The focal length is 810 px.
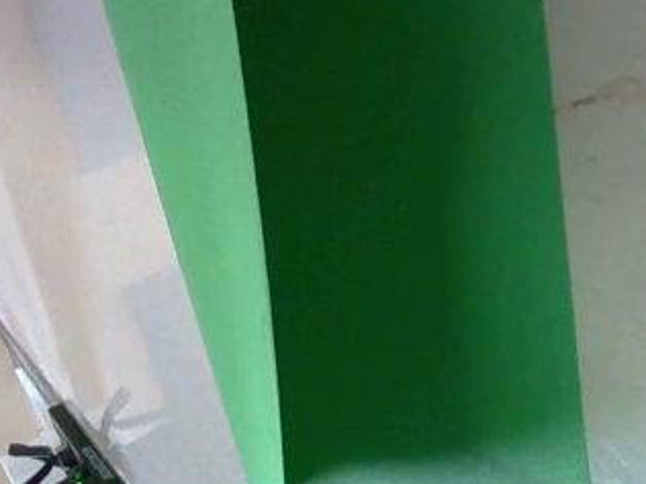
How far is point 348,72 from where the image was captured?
0.267ft

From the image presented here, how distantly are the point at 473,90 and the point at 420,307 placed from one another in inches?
1.04

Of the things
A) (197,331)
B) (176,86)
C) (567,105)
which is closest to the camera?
(567,105)

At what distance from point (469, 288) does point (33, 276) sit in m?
0.365

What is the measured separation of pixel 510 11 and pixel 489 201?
0.020 meters

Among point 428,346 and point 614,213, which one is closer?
point 614,213

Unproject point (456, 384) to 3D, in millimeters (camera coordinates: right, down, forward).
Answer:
(16, 17, 96)

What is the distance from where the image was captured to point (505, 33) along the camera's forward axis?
73mm

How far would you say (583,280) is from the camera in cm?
7.9

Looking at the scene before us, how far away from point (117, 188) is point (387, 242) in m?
0.131

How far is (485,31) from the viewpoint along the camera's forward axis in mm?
74

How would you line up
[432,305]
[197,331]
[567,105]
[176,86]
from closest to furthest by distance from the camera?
[567,105] < [432,305] < [176,86] < [197,331]

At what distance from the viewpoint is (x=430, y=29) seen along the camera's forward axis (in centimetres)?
7.8

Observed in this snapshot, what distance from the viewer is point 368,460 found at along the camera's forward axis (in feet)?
0.327

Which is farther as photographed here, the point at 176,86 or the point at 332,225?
the point at 176,86

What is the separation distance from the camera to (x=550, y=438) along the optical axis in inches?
3.63

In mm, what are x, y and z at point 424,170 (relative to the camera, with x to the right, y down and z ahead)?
(11, -7, 85)

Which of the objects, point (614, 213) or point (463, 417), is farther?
point (463, 417)

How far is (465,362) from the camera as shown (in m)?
0.094

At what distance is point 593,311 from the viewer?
3.13 inches

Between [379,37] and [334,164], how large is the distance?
14mm

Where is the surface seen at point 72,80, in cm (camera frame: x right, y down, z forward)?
(-6.3, -4.0, 19.7)
